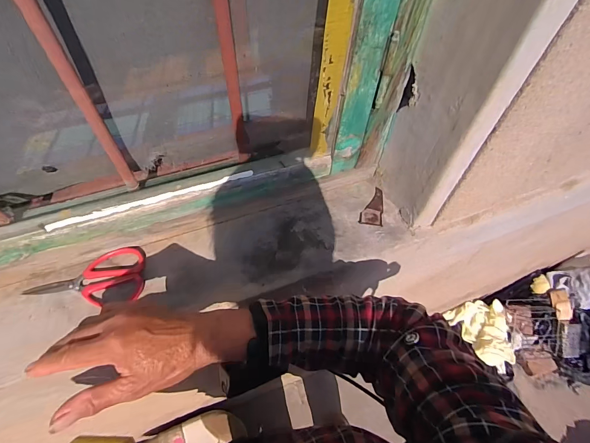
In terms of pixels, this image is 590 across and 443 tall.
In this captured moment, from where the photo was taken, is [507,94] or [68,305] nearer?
[507,94]

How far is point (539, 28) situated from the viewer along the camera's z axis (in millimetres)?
261

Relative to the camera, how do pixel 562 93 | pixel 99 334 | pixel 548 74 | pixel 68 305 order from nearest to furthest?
pixel 99 334 < pixel 548 74 < pixel 562 93 < pixel 68 305

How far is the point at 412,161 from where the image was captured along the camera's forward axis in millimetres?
443

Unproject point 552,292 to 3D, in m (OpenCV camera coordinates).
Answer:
(1.079, 0.299, 1.369)

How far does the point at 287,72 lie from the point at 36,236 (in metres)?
0.35

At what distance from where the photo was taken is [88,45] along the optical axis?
1.066 feet

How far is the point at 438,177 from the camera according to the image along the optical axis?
0.41m

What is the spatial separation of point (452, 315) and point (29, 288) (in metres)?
1.43

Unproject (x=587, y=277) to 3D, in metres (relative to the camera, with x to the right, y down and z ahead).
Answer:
(1.237, 0.236, 1.385)

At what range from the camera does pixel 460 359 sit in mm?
296

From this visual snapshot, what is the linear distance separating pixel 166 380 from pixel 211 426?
887mm

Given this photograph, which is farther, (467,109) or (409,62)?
(409,62)

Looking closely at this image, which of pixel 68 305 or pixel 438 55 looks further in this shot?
pixel 68 305

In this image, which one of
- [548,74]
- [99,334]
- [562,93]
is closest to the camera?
[99,334]

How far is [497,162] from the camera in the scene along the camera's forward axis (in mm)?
411

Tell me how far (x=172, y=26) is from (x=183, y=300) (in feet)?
1.05

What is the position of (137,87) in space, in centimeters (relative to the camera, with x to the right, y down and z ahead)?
(-17.7, -15.1, 36.7)

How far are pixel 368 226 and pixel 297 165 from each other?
14.3 centimetres

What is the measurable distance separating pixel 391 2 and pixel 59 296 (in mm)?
510

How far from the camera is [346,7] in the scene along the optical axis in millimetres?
310

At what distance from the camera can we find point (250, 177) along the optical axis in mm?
442

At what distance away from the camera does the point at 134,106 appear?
37.8 centimetres
